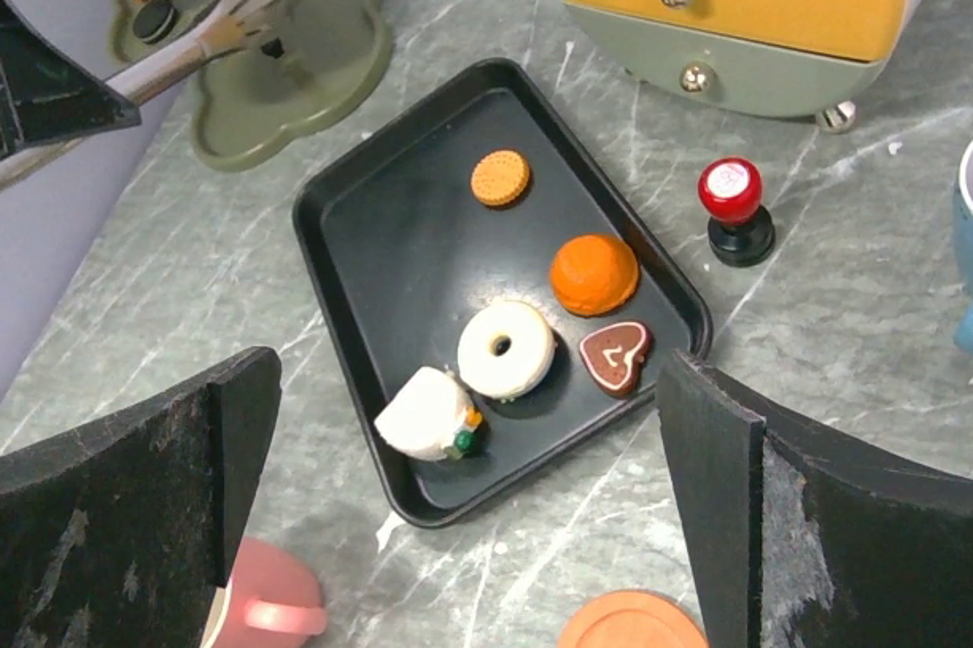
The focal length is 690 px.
**Question:** In physical terms, which is narrower: the white doughnut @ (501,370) or the round cookie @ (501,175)?
A) the white doughnut B) the round cookie
**Answer:** B)

**Question:** Moving the orange round pastry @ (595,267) toward the white doughnut: up or down, as seen in the picture?
A) up B) down
**Answer:** B)

**Question:** Is the orange round pastry skinnier than 2 inches?
A) No B) Yes
**Answer:** A)

**Question:** Compared with the round cookie, is the white doughnut down or up in the picture?
A) down B) up
**Answer:** A)

